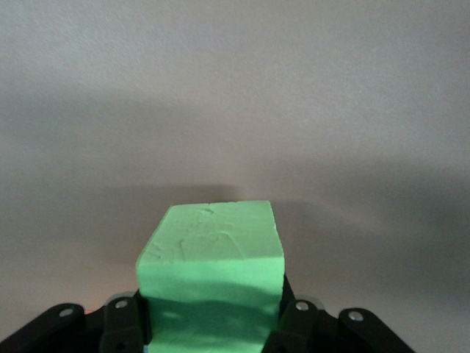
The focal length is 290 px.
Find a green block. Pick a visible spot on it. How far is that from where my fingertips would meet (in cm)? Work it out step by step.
Where the fingertips would meet: pixel (219, 287), depth ~ 16.4 cm
Green block: pixel (211, 261), depth ~ 11.2 cm
Ahead = object depth - fingertip depth = 11.2 - 16.4 = -5.2 cm
Right of the fingertips ~ 0.0 cm
Down from the fingertips ~ -3.0 cm
Distance = sqrt(ahead**2 + right**2 + down**2) = sqrt((-5.2)**2 + 0.0**2 + (-3.0)**2) = 6.0 cm
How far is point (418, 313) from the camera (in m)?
0.238
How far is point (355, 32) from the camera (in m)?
0.186
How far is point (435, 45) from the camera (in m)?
0.187
